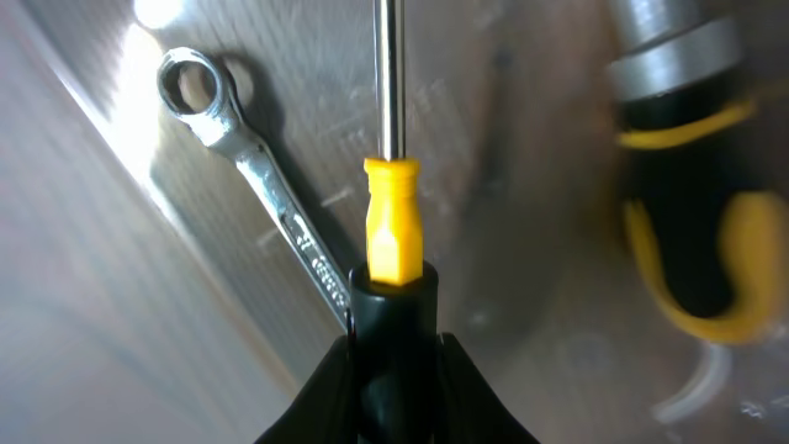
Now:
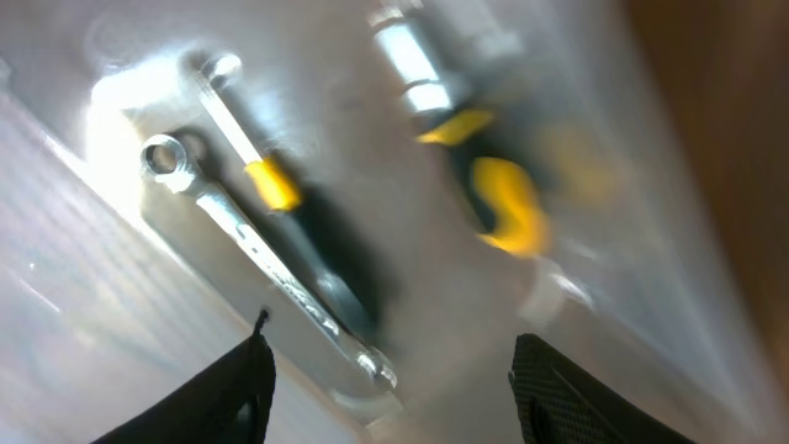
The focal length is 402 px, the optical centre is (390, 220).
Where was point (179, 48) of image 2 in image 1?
out of view
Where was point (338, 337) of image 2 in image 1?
hidden
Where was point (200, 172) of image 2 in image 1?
[239, 121]
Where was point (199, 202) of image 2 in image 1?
[239, 168]
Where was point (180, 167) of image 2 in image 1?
[211, 108]
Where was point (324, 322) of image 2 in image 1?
hidden
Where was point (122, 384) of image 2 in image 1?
[92, 388]
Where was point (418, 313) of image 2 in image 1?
[511, 382]
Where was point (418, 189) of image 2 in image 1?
[567, 209]
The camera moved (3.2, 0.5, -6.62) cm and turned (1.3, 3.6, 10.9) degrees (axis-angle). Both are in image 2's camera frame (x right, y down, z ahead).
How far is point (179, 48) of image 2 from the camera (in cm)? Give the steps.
In image 1: out of view, so can't triangulate
Depth by eye ≈ 16.3 cm
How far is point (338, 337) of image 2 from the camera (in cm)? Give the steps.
In image 1: hidden, so can't triangulate
Depth by eye ≈ 22.0 cm
